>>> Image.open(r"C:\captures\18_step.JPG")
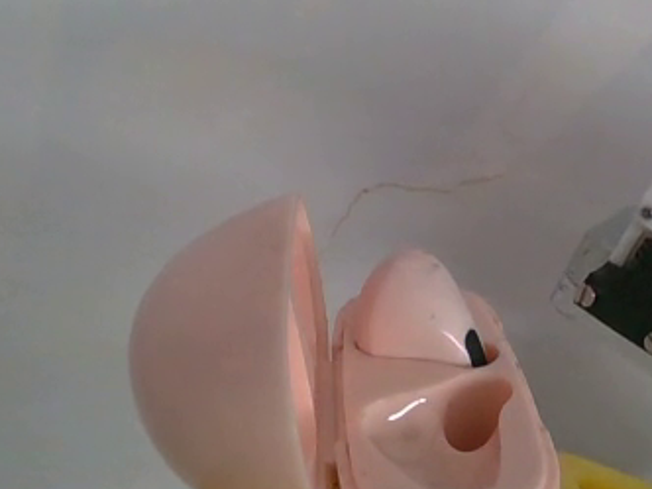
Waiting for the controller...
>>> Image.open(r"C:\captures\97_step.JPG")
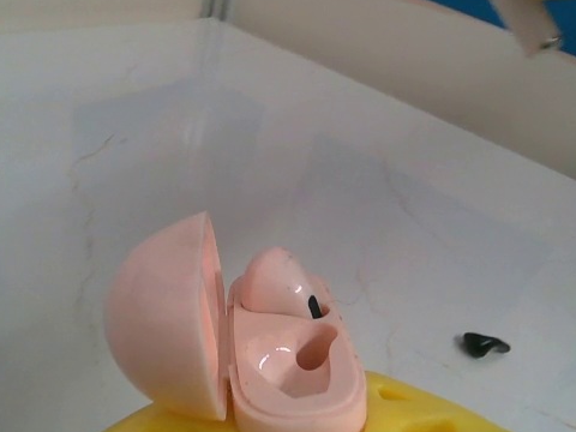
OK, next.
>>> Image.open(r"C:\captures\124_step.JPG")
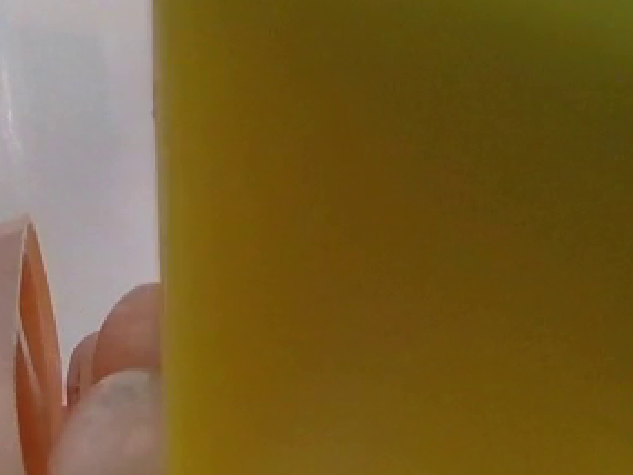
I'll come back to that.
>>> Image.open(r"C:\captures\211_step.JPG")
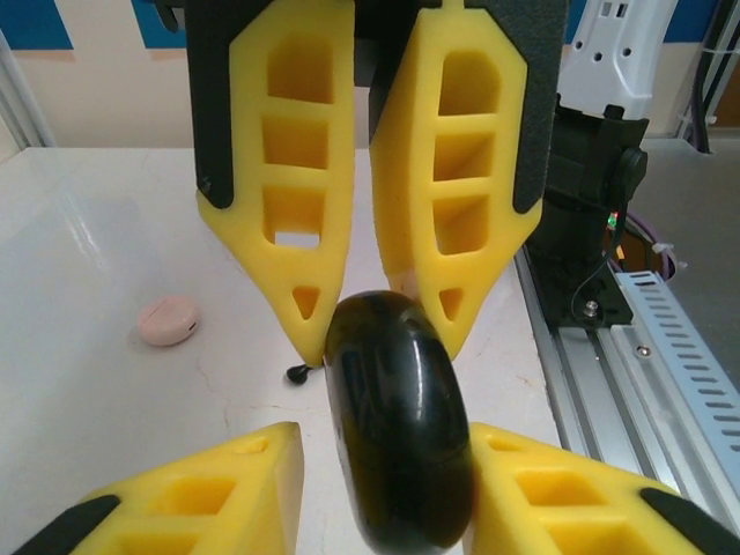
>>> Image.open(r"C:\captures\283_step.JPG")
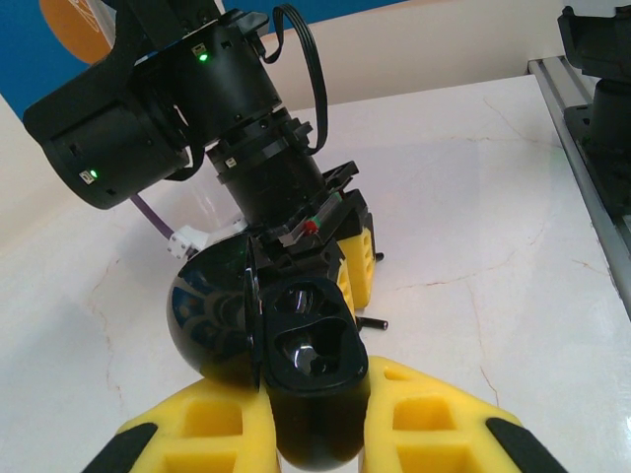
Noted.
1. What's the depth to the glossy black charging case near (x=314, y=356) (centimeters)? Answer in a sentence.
From the lens, the glossy black charging case near (x=314, y=356) is about 8.3 cm away.
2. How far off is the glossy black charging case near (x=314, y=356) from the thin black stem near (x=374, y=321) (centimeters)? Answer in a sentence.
As the crow flies, the thin black stem near (x=374, y=321) to the glossy black charging case near (x=314, y=356) is 20.8 cm.
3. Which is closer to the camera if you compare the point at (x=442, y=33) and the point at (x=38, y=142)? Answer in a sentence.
Weighing the point at (x=442, y=33) against the point at (x=38, y=142) for camera distance, the nearer is the point at (x=38, y=142).
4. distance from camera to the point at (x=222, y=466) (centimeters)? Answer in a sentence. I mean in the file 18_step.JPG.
Relative to the camera, the point at (x=222, y=466) sits at a depth of 6.6 cm.
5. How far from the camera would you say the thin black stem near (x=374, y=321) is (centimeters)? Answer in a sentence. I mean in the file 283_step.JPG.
The distance from the camera to the thin black stem near (x=374, y=321) is 28.3 cm.
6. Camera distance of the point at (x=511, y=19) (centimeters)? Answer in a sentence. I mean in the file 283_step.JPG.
The z-distance from the camera to the point at (x=511, y=19) is 58.3 cm.
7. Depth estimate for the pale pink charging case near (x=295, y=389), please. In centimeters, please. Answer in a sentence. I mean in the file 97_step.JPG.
The pale pink charging case near (x=295, y=389) has a depth from the camera of 7.2 cm.
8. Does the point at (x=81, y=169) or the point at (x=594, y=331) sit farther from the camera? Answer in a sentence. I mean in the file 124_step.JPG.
Of the two, the point at (x=81, y=169) and the point at (x=594, y=331), the farther is the point at (x=81, y=169).
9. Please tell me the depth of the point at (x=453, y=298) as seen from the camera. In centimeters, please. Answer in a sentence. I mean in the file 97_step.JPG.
The estimated depth of the point at (x=453, y=298) from the camera is 32.0 cm.
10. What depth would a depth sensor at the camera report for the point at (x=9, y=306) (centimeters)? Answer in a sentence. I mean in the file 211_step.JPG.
The photo places the point at (x=9, y=306) at a depth of 41.4 cm.
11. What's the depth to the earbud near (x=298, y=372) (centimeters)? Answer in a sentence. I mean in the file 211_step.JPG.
The range from the camera to the earbud near (x=298, y=372) is 33.5 cm.
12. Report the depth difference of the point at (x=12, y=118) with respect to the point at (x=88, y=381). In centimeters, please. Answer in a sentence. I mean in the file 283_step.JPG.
The additional distance from the camera to the point at (x=12, y=118), beyond the point at (x=88, y=381), is 27.4 cm.
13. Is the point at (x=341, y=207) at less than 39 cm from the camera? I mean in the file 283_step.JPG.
yes
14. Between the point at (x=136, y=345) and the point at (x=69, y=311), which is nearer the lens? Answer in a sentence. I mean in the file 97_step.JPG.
Measured from the camera, the closer of the point at (x=69, y=311) and the point at (x=136, y=345) is the point at (x=136, y=345).
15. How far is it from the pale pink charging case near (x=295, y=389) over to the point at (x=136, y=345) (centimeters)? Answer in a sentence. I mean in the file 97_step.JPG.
As the crow flies, the pale pink charging case near (x=295, y=389) to the point at (x=136, y=345) is 2.5 cm.
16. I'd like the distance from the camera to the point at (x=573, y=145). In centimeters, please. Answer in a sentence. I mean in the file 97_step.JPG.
Looking through the camera, the point at (x=573, y=145) is about 63.0 cm away.
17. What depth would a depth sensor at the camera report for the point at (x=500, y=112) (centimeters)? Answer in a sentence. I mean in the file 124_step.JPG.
The point at (x=500, y=112) lies at roughly 2.9 cm from the camera.
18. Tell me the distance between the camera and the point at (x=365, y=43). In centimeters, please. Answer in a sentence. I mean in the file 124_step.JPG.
The z-distance from the camera to the point at (x=365, y=43) is 2.8 cm.
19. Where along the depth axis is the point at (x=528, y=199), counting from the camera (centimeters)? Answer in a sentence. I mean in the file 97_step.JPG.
Looking through the camera, the point at (x=528, y=199) is about 49.6 cm away.
